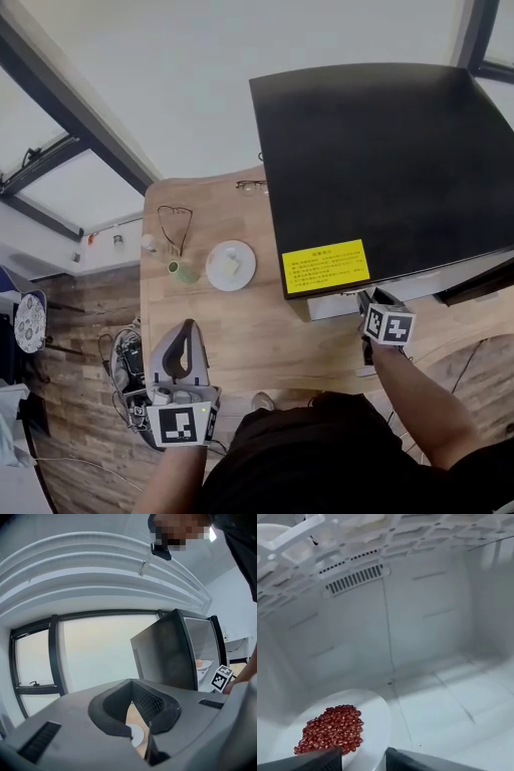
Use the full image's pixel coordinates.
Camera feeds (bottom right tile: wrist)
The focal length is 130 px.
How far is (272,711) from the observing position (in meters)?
0.140

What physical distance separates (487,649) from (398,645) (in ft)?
0.474

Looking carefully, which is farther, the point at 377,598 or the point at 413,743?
the point at 377,598

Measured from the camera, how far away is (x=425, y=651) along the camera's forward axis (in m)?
0.236

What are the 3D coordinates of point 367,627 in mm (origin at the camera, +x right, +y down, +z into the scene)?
(-28, -24, 216)

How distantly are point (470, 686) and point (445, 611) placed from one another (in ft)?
0.416

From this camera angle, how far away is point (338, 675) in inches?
8.85

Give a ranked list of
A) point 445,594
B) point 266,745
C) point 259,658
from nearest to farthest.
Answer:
point 266,745 → point 259,658 → point 445,594

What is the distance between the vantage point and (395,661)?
23.4 cm

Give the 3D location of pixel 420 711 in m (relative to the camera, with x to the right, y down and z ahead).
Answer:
(0.041, 0.073, 0.133)

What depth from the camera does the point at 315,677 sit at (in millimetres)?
220

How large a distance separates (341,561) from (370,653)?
0.466 ft

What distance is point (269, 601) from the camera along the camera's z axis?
0.118m

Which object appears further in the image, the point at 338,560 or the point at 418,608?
the point at 418,608

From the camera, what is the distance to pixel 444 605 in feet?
0.733

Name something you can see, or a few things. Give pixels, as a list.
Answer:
- white rack [374,542]

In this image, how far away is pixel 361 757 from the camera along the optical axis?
93mm

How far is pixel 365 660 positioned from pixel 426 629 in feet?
0.373
